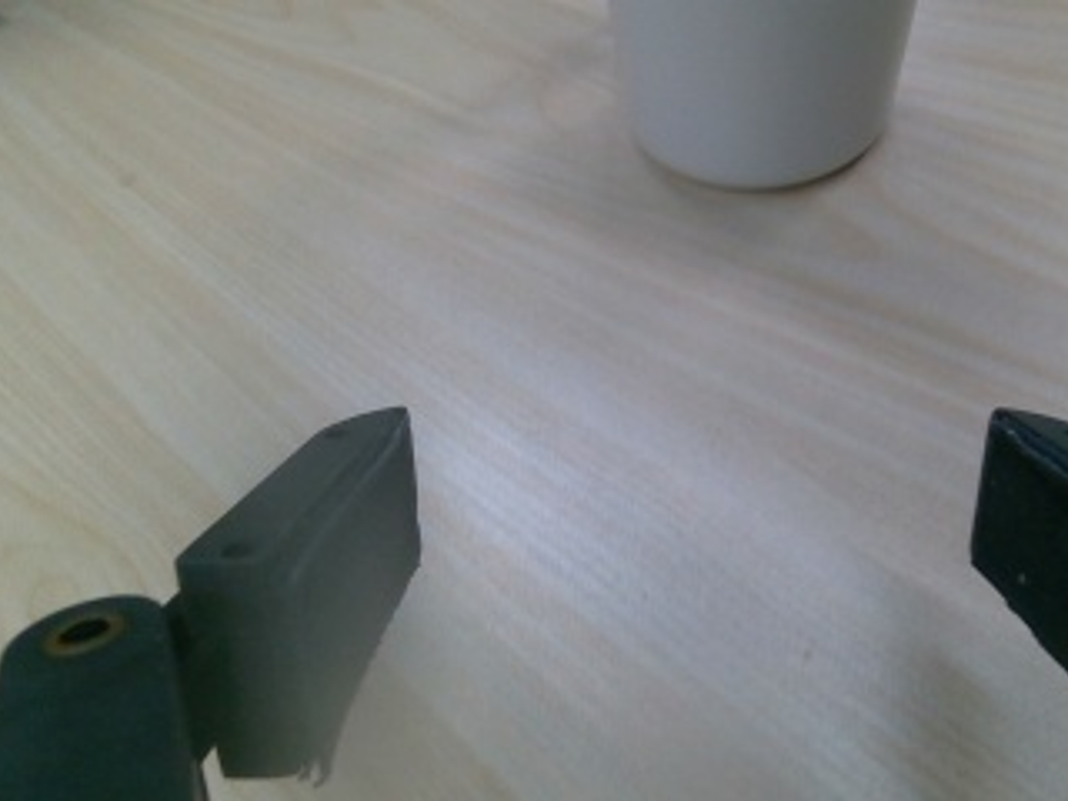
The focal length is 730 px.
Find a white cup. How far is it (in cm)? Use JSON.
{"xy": [755, 75], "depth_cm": 15.3}
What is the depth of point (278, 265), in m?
0.194
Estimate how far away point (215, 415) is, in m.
0.168
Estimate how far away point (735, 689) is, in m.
0.120
